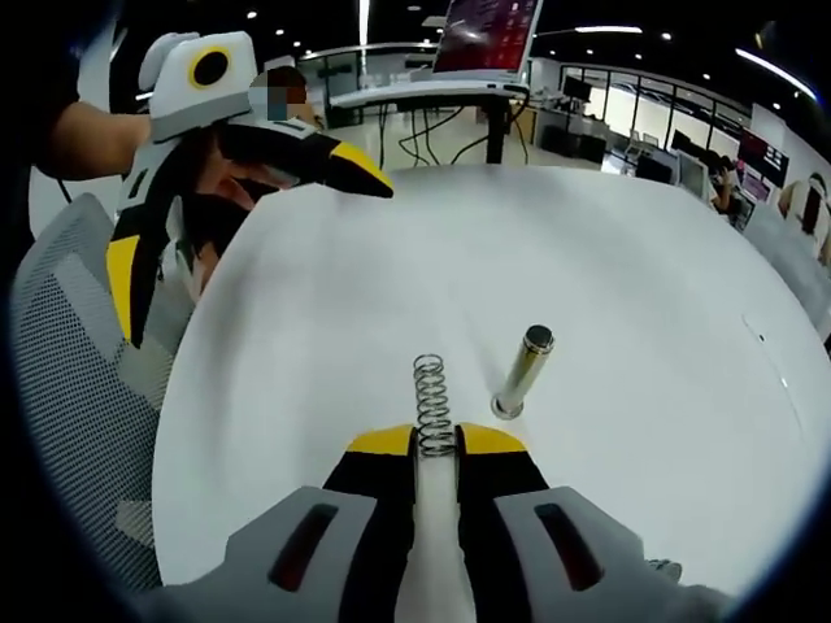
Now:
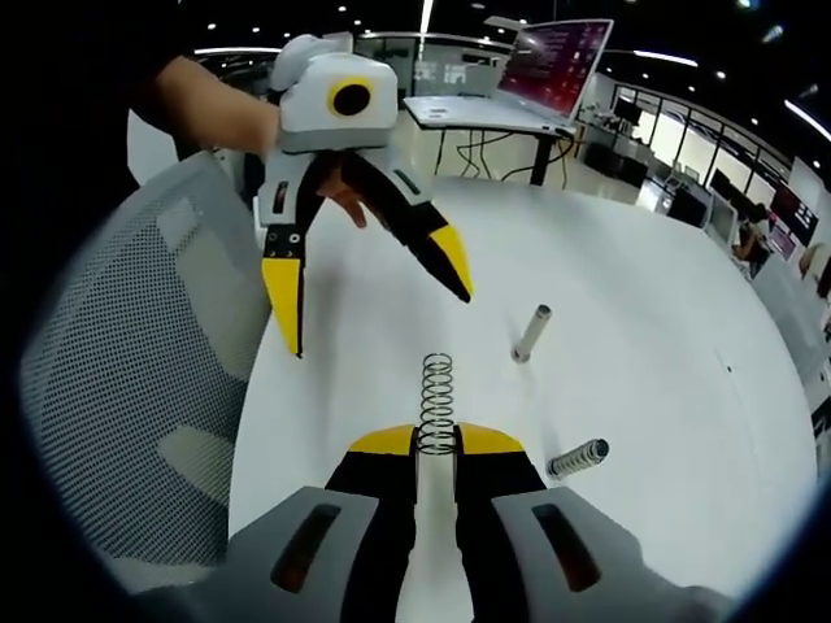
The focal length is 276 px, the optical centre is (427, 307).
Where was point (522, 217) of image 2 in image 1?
[481, 197]
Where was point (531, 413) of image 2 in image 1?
hidden
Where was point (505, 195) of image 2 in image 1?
[458, 177]
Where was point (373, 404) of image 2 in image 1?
hidden
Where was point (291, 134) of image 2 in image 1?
moved
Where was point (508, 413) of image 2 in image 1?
hidden
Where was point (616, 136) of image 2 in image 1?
[568, 117]
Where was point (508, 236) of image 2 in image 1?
[465, 222]
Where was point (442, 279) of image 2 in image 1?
moved
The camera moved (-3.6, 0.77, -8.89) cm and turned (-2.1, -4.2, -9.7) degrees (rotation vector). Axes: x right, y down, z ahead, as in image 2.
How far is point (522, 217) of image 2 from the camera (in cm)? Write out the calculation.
Match in image 1: (481, 197)
Lens distortion: too large to triangulate
Depth ~ 40.5 cm
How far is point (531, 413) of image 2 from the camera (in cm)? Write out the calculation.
Match in image 1: hidden, so can't triangulate
Depth ~ 18.6 cm
